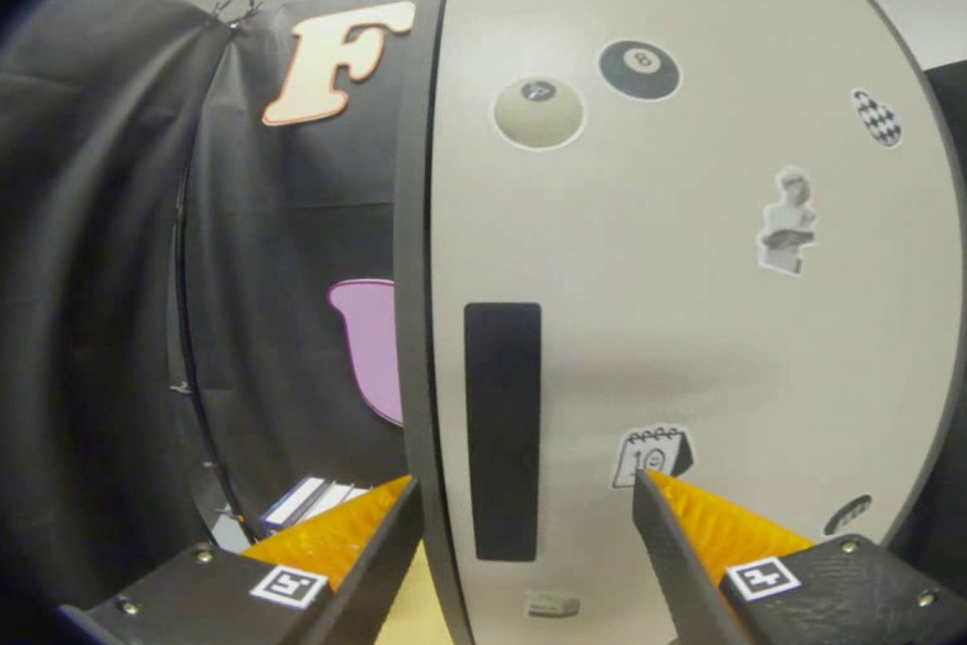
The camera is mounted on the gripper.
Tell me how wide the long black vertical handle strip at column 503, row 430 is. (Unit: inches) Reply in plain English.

The breadth of the long black vertical handle strip at column 503, row 430 is about 1.4 inches.

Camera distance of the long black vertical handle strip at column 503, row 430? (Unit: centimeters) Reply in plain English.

Seen from the camera, the long black vertical handle strip at column 503, row 430 lies at a depth of 19.9 centimeters.

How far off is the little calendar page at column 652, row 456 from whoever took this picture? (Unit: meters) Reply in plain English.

The little calendar page at column 652, row 456 is at a depth of 0.201 meters.

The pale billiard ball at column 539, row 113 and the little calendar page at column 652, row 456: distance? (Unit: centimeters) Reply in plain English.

Straight-line distance, the pale billiard ball at column 539, row 113 to the little calendar page at column 652, row 456: 20.7 centimeters.

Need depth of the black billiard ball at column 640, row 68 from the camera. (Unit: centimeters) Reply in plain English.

Looking through the camera, the black billiard ball at column 640, row 68 is about 17.8 centimeters away.

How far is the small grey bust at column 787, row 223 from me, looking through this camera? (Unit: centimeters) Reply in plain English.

The small grey bust at column 787, row 223 sits 18.7 centimeters from the camera.

